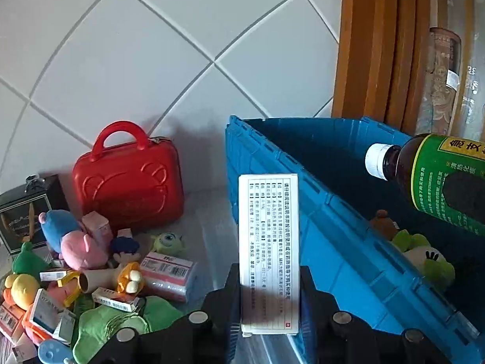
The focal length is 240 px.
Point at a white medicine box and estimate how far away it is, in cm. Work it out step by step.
Position in the image: (268, 247)
Opposite edges: (239, 255), (299, 254)
Apparent span = sqrt((299 - 239)^2 + (255 - 254)^2) = 60 px
Real span: about 2.6 cm
Depth = focal length * real span / apparent span = 240 * 2.6 / 60 = 10.4 cm
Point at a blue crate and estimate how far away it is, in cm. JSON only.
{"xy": [347, 243], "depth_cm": 19.8}
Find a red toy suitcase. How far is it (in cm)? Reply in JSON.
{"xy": [129, 184], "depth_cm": 48.9}
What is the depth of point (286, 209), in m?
0.107
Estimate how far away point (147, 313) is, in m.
0.334
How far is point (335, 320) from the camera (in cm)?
7.8
